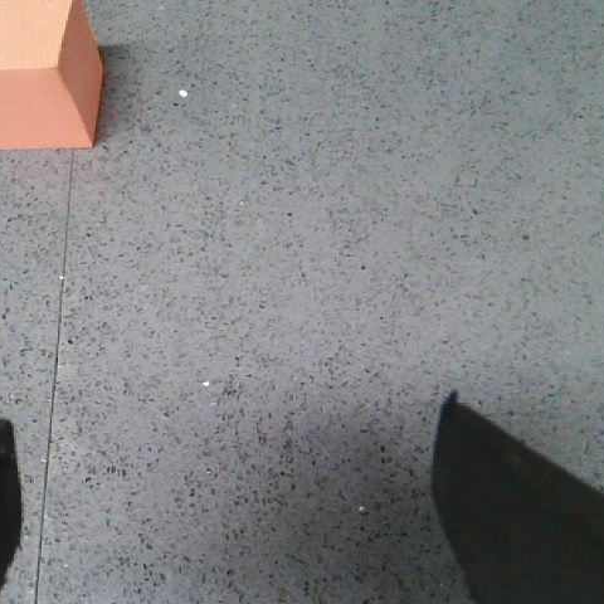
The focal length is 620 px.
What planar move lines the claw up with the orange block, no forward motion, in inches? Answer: 3.9 in to the left and 2.4 in up should do it.
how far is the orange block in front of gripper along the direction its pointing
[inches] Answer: 8.8 in ahead.
